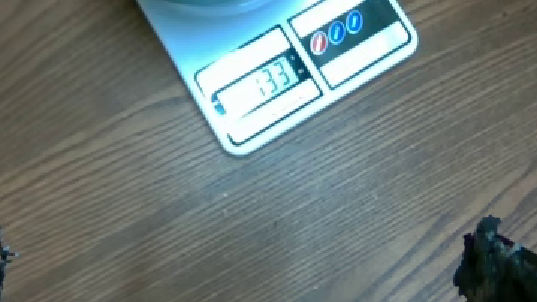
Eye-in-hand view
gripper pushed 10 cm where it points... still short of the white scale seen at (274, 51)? yes
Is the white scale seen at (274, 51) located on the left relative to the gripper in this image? no
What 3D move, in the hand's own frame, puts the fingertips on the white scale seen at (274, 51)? right by 2.4 cm, down by 5.2 cm and forward by 23.0 cm
